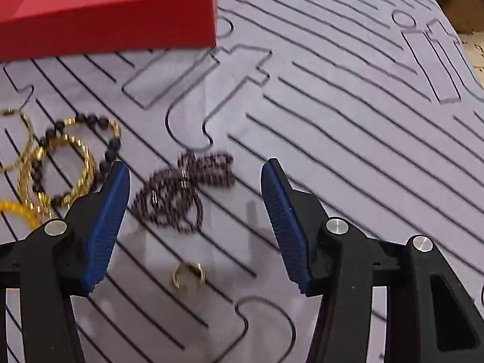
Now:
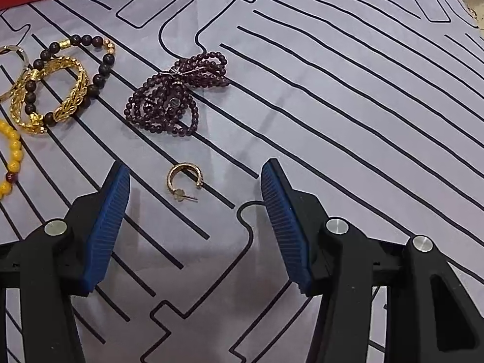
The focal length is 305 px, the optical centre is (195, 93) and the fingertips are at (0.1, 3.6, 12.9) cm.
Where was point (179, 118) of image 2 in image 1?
[184, 216]
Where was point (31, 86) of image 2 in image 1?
[37, 165]
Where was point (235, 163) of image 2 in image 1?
[237, 262]
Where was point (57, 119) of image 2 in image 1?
[65, 203]
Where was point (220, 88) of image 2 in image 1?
[225, 187]
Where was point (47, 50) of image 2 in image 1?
[52, 126]
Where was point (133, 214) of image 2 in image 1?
[139, 299]
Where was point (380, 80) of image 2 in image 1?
[384, 176]
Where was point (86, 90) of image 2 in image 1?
[93, 178]
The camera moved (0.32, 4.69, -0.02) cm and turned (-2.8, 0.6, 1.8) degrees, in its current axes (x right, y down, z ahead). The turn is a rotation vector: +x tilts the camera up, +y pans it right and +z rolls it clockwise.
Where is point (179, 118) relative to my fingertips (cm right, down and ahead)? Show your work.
Same point in image 1: (184, 216)
Lens distortion: too large to triangulate
Depth by eye: about 16.5 cm
Right of the camera = (x - centre x) * depth / focal length = (179 - 195) * 16.5 / 305 = -0.9 cm
Down from the camera = (y - centre y) * depth / focal length = (118 - 93) * 16.5 / 305 = 1.4 cm
Offset = (right, down, depth) - fingertips = (-0.9, 1.4, 16.5) - (0.1, 3.6, 12.9) = (-1.0, -2.2, 3.6) cm
Would the fingertips close on that exact spot? no
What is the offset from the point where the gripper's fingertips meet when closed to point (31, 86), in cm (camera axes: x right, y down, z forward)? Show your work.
Same point in image 1: (37, 165)
Lens distortion: too large to triangulate
Depth by eye: about 18.0 cm
Right of the camera: about -10.8 cm
Down from the camera: about -0.4 cm
Offset = (right, down, depth) - fingertips = (-10.8, -0.4, 18.0) - (0.1, 3.6, 12.9) = (-10.9, -4.0, 5.1) cm
Would the fingertips close on that exact spot? no
